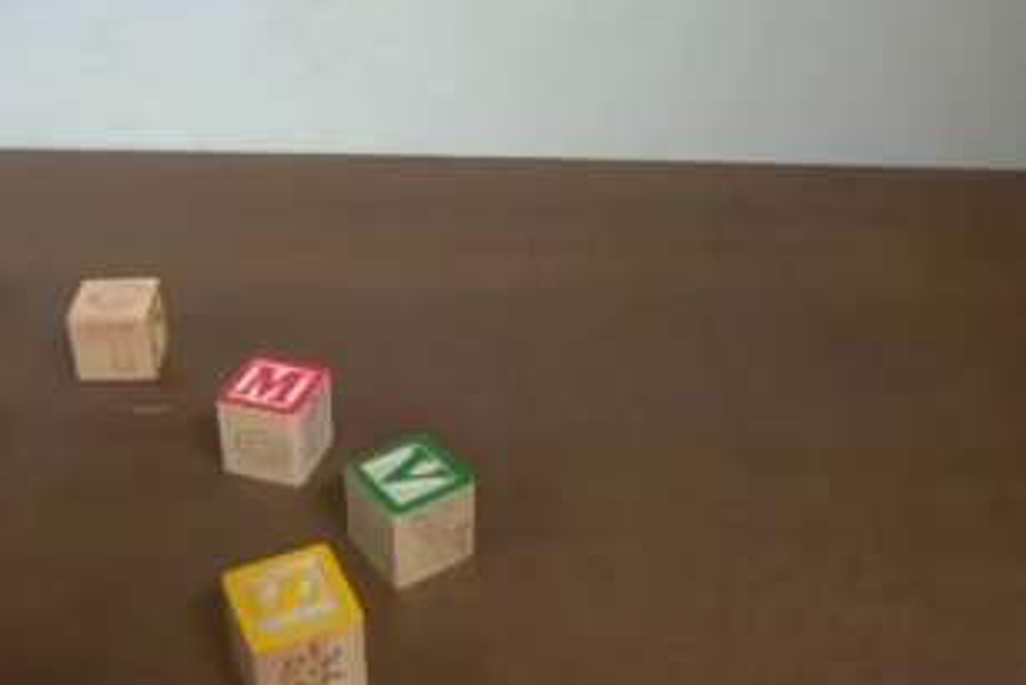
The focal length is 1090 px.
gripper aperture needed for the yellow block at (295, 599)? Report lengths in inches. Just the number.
1.2
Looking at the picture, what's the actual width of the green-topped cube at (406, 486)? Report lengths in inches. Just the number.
1.7
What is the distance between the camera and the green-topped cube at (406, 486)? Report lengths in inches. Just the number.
12.9
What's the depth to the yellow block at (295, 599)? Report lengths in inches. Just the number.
11.3
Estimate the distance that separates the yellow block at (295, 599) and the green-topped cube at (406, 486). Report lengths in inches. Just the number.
2.1
